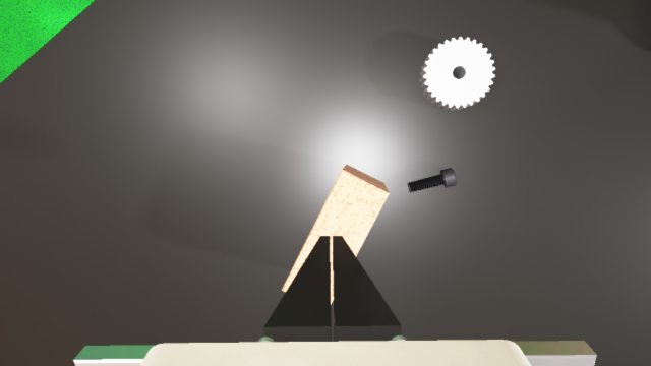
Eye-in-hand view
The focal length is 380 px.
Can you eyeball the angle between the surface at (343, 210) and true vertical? 90 degrees.
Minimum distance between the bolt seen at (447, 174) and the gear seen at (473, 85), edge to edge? 3.9 cm.
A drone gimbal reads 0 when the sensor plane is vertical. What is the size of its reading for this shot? 82 degrees.
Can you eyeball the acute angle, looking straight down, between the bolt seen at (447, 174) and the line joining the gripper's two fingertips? 14 degrees.
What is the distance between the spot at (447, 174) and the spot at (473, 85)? 5.8 cm.
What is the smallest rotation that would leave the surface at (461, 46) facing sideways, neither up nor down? 90 degrees.
